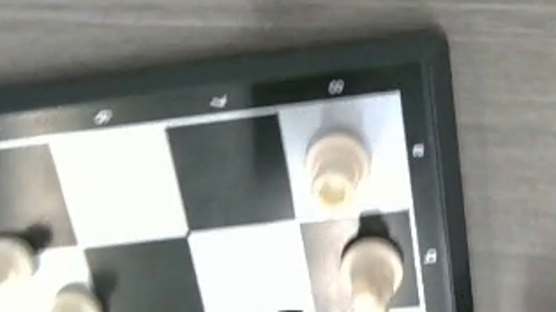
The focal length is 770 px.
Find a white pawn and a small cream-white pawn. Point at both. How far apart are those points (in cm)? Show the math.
White pawn: at (369, 258), depth ≈ 21.1 cm
Small cream-white pawn: at (6, 254), depth ≈ 21.2 cm
Gap across the image ≈ 10.2 cm
Depth gap = 21.2 - 21.1 = 0.1 cm
Straight-line distance = √(gap across the image² + depth gap²) = √(10.2² + 0.1²) = 10.2 cm
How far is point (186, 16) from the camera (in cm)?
21.1
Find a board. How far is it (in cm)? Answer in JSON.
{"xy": [136, 166], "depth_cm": 21.0}
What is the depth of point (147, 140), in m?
0.21
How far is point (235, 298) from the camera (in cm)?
22.4
